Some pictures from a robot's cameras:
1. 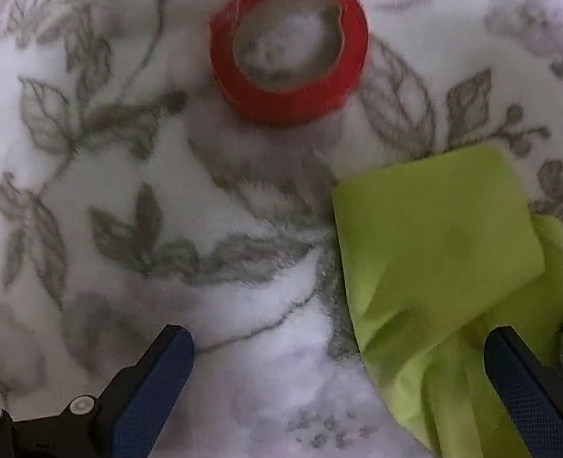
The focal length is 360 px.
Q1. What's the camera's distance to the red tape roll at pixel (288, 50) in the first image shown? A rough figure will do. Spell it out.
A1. twelve centimetres

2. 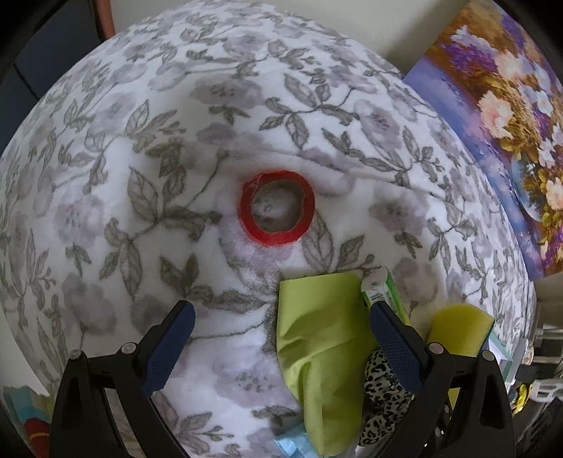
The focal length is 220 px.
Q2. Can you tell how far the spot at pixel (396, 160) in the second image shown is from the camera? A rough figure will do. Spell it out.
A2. twenty centimetres

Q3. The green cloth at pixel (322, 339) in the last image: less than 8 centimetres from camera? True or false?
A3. false

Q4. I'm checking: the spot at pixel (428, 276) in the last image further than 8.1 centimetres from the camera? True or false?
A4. true

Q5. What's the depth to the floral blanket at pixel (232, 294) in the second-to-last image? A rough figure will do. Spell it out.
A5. twelve centimetres

